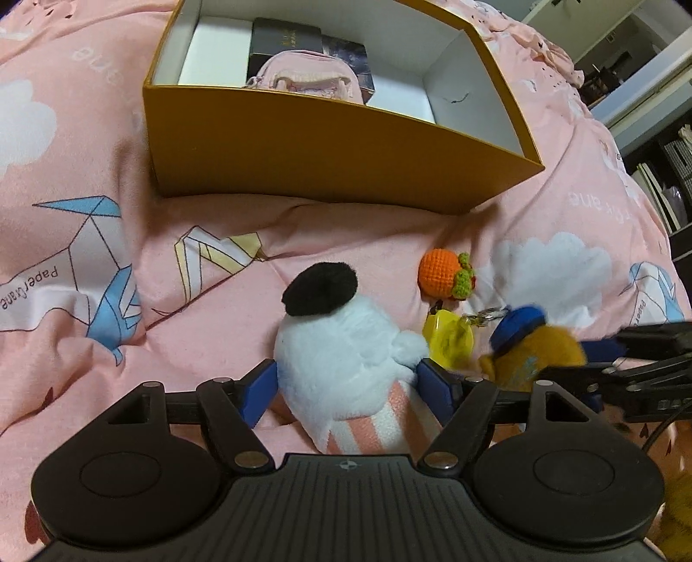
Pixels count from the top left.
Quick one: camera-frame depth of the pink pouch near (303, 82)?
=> That's 20.7 cm.
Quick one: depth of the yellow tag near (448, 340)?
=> That's 26.0 cm.
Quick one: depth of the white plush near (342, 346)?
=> That's 13.6 cm.
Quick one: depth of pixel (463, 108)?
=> That's 30.3 cm.
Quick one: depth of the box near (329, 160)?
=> That's 19.9 cm.
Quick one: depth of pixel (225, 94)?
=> That's 12.6 cm.
